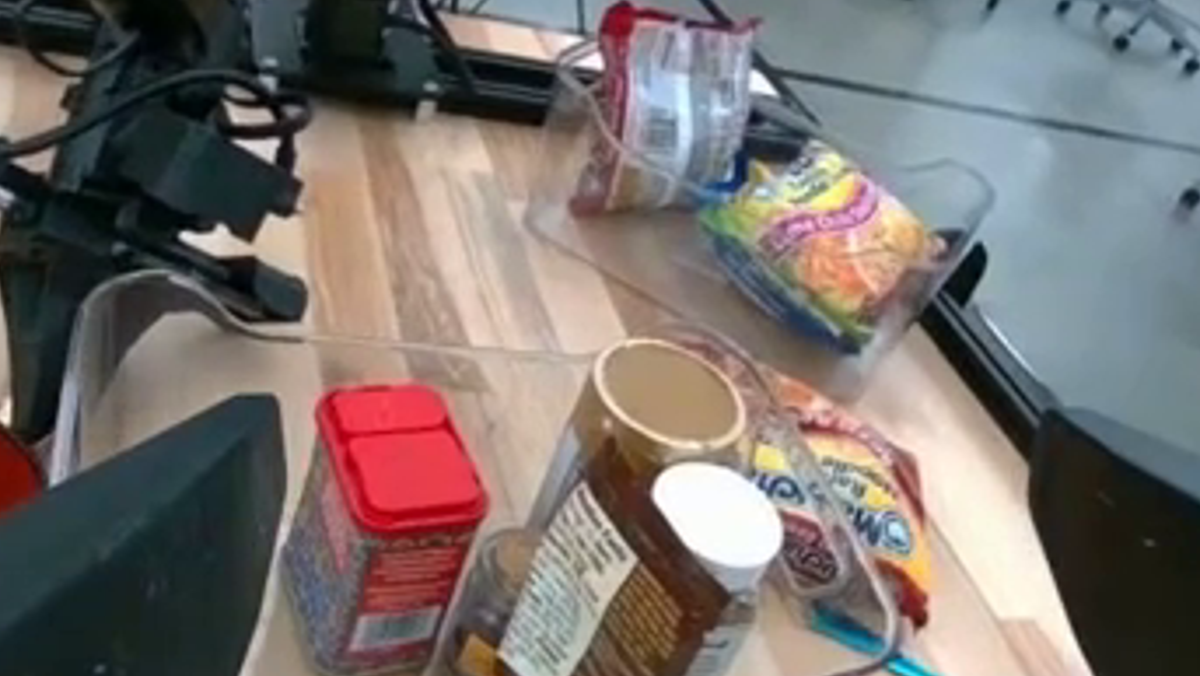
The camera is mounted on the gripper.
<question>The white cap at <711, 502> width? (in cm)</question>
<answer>Approx. 4.4 centimeters.</answer>
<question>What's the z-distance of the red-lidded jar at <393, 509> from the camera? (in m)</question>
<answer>Approx. 0.364 meters.</answer>
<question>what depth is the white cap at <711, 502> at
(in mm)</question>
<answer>Approx. 373 millimeters.</answer>
